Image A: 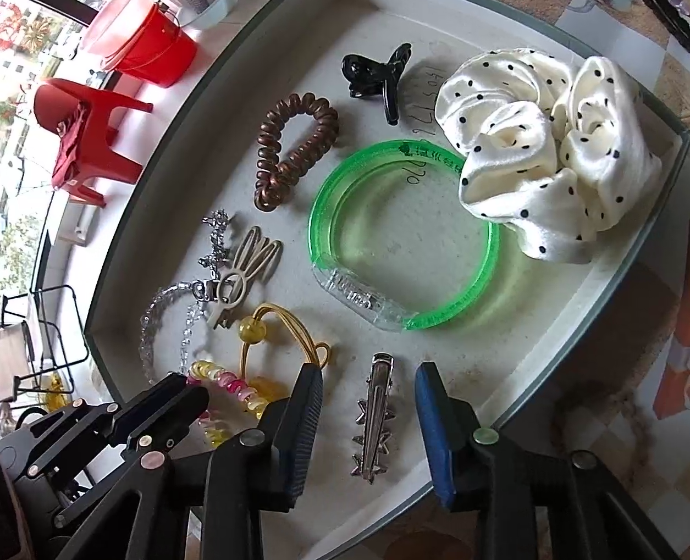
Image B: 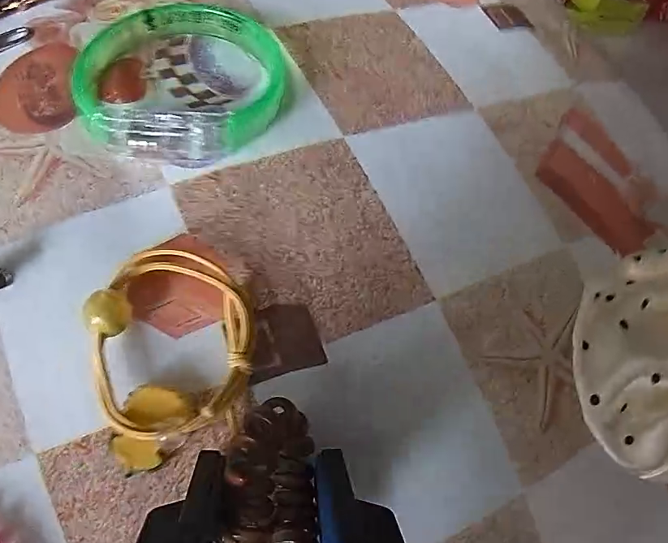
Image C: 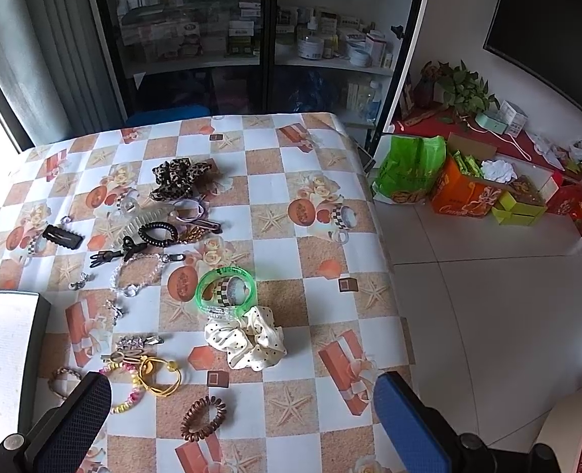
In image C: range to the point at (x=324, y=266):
0.428m.
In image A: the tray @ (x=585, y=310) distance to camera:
0.091m.
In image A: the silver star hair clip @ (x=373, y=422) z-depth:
0.136m.
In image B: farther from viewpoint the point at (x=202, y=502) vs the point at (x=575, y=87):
The point at (x=575, y=87).
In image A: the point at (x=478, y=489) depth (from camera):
0.061m.
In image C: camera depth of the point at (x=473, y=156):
1.229m.
